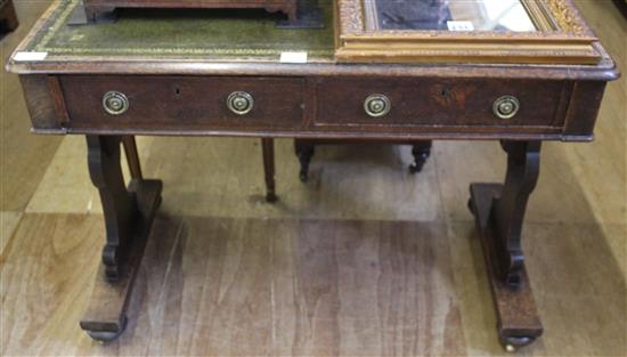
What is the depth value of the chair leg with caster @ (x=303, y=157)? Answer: 2.6 metres
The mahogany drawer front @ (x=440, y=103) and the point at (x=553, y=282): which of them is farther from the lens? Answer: the point at (x=553, y=282)
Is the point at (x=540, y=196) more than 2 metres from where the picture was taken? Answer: yes
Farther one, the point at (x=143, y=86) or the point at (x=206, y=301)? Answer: the point at (x=206, y=301)
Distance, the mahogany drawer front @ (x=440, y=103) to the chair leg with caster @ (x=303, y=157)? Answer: 0.8 metres
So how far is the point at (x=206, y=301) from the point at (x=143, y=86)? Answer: 0.6 metres
